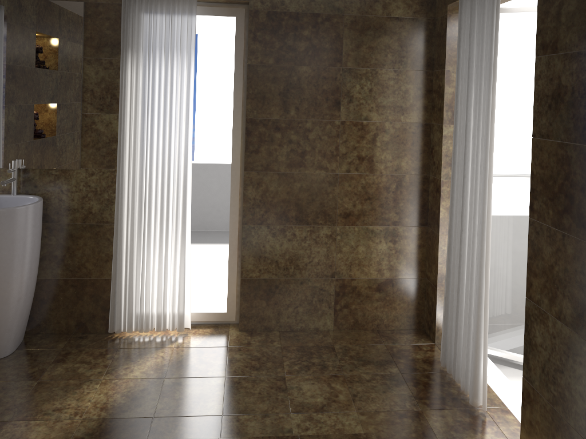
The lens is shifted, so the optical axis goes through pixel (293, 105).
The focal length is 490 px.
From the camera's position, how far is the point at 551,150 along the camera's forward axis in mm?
2049

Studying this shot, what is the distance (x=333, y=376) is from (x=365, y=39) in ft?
6.79

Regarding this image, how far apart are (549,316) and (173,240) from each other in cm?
219

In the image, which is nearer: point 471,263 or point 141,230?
point 471,263

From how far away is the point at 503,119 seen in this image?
309 centimetres

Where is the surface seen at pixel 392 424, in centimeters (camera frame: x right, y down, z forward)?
(48, 155, 239)

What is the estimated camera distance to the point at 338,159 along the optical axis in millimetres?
3335

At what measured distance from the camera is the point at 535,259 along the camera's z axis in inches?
84.2

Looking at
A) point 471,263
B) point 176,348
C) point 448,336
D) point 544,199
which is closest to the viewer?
point 544,199

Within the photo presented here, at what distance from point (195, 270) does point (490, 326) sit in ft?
8.32

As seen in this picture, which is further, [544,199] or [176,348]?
[176,348]

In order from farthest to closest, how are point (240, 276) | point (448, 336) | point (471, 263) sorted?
point (240, 276) → point (448, 336) → point (471, 263)

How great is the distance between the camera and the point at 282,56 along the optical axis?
3.29 meters

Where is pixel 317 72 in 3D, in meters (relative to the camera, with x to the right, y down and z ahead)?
(0.17, -0.22, 3.31)

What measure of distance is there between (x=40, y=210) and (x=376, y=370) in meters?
2.20

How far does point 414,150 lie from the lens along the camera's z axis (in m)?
3.38

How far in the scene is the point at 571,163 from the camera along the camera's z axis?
1921 mm

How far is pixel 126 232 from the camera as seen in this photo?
10.4ft

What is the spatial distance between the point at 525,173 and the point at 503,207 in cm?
25

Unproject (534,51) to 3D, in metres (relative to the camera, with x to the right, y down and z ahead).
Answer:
(1.47, -0.33, 3.00)

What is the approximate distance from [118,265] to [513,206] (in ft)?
8.25

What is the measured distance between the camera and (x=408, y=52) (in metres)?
3.37

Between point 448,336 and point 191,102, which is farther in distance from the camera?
point 191,102
